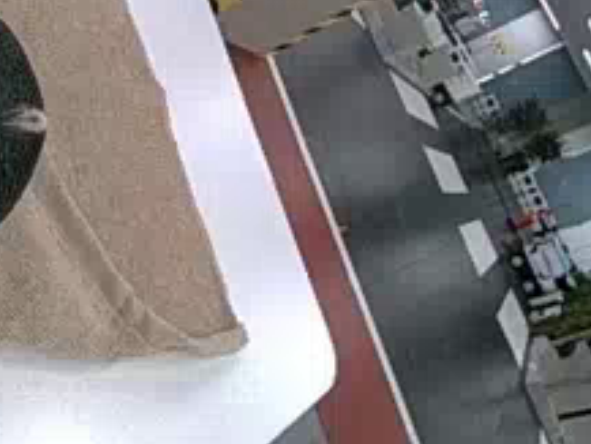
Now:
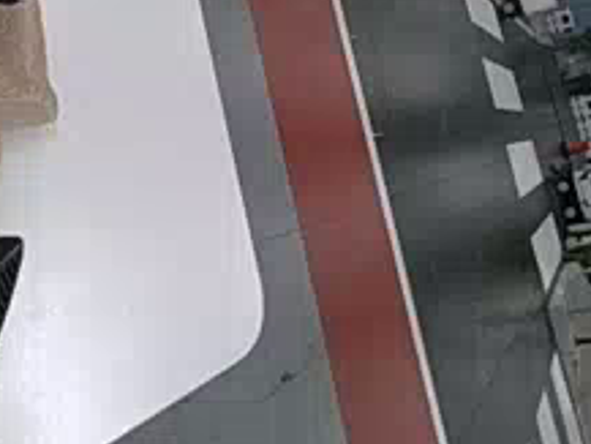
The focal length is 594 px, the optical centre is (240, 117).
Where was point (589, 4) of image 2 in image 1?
[509, 86]
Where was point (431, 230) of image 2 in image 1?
[406, 317]
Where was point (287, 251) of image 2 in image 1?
hidden
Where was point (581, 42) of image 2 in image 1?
[508, 122]
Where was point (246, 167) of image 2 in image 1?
hidden
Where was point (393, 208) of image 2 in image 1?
[367, 299]
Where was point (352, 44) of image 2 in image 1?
[308, 147]
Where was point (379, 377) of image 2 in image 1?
out of view
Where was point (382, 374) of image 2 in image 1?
out of view
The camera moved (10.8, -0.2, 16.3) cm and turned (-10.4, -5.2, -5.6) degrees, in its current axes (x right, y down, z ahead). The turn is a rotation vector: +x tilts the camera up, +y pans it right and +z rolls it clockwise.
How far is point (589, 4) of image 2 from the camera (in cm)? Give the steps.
In image 1: (509, 86)
Lens distortion: small
With the camera's turn undone = (509, 86) rotated by (10.4, 5.2, 5.6) degrees = (592, 3)
Disparity in x = 592 - 589 = 3 px, too small to triangulate
Depth: about 1192.6 cm
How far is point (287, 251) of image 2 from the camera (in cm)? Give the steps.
In image 1: hidden, so can't triangulate
Depth: about 201.5 cm
